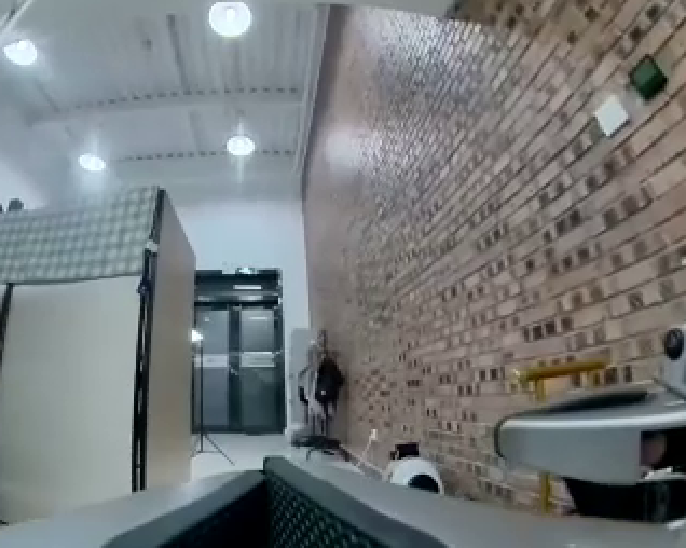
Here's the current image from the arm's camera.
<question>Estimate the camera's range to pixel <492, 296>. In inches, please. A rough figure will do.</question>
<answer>55in.</answer>
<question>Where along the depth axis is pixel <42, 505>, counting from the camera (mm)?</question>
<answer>844mm.</answer>
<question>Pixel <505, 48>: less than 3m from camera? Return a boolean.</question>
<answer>True</answer>
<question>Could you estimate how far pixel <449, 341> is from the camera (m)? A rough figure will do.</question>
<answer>1.68m.</answer>
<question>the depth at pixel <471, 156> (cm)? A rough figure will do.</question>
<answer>150cm.</answer>
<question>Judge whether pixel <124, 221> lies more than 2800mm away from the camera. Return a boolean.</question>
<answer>False</answer>
